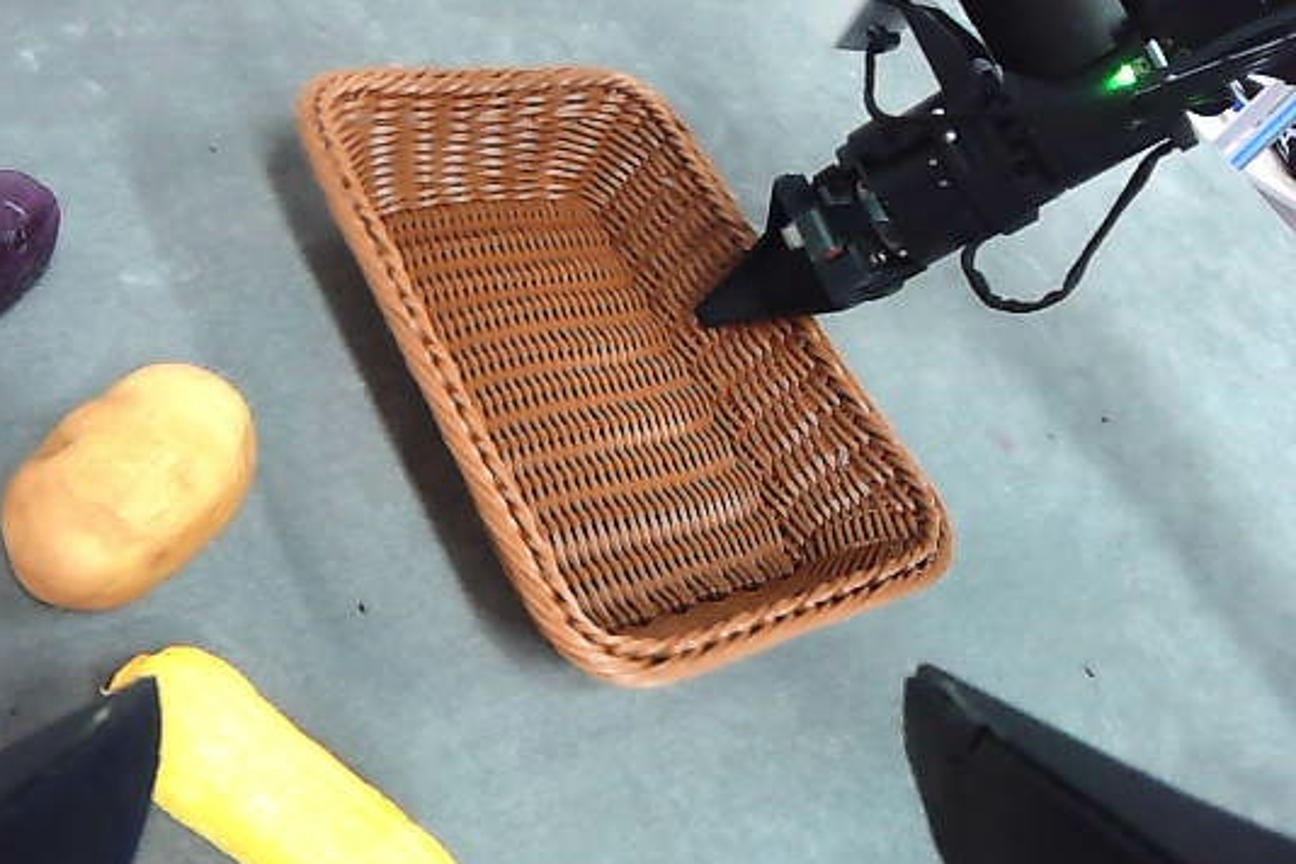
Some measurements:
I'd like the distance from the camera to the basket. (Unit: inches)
18.9
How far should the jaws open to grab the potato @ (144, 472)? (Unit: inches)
2.3
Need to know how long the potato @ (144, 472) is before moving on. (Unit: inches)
3.5
